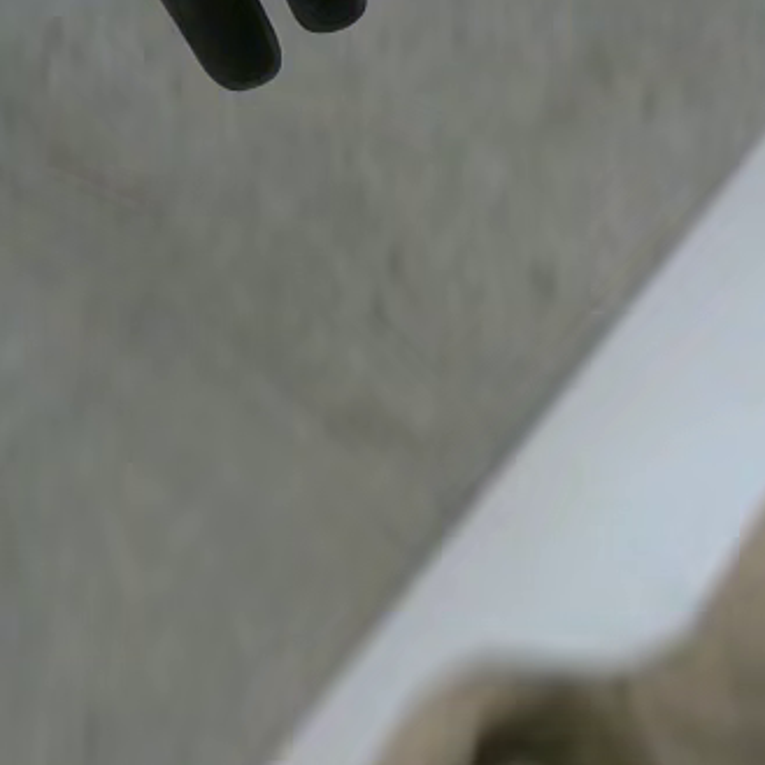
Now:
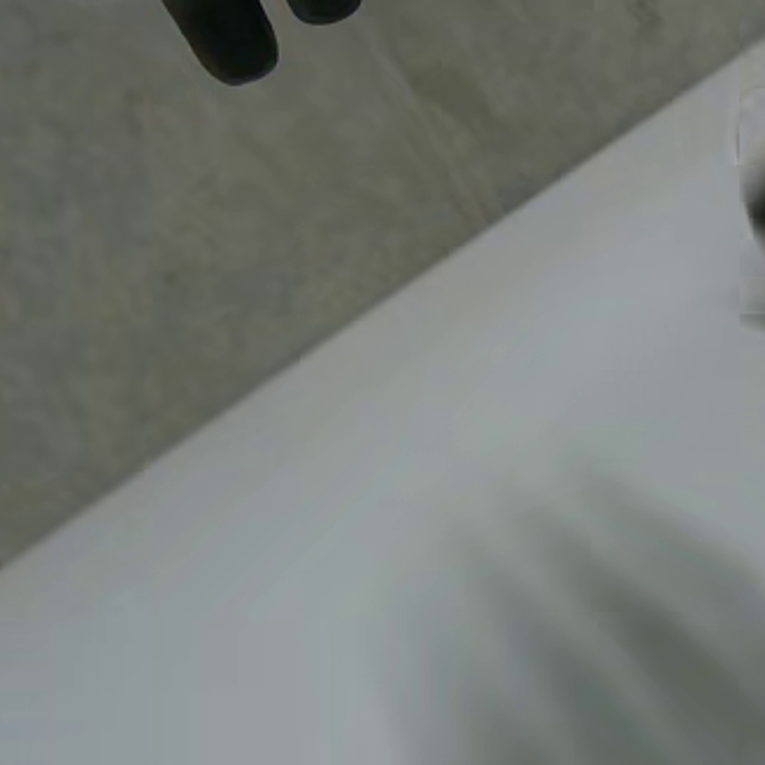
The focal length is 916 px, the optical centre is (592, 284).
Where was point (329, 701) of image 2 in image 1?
out of view
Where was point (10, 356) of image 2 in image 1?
out of view
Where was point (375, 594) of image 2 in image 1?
out of view
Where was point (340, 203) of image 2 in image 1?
[271, 581]
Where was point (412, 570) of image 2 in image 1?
out of view
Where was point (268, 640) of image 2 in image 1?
out of view
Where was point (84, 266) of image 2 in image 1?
out of view
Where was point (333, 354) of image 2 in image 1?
[299, 762]
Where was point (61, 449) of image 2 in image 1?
out of view
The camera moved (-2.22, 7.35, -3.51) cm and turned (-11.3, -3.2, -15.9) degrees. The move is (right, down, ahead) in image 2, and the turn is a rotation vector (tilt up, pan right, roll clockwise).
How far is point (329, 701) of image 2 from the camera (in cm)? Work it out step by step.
Same point in image 1: out of view, so can't triangulate
Depth by eye ~ 35.9 cm
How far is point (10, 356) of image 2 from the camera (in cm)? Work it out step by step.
Same point in image 1: out of view, so can't triangulate
Depth by eye ~ 58.4 cm
